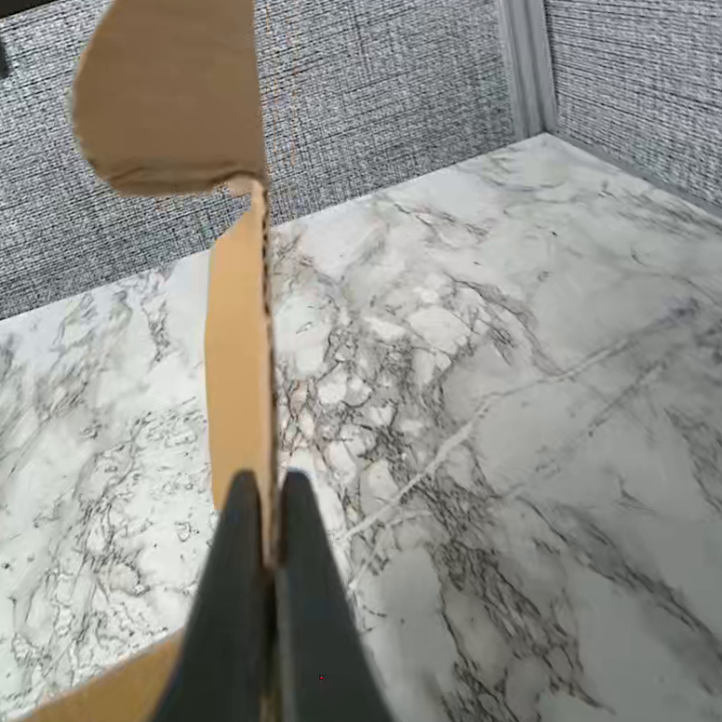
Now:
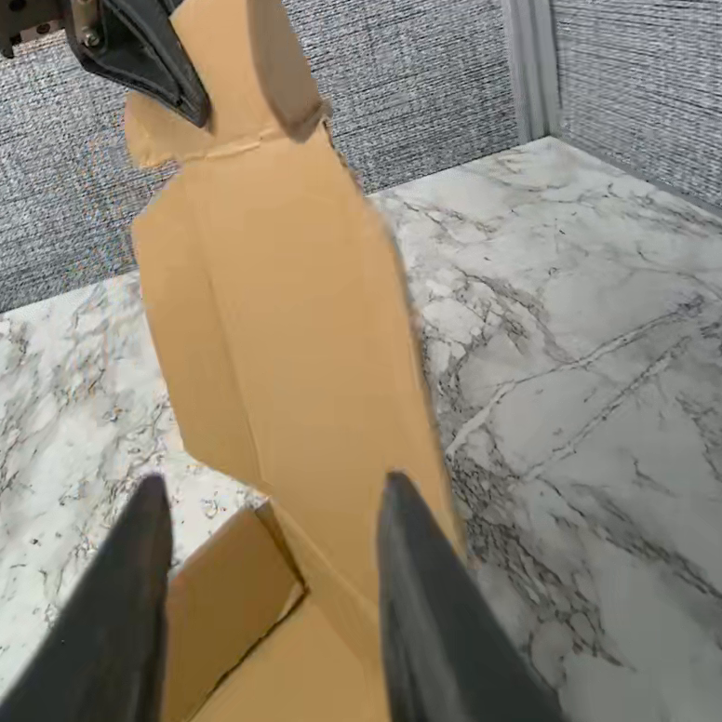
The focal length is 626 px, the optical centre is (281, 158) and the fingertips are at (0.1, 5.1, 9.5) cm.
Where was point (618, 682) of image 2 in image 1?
[593, 721]
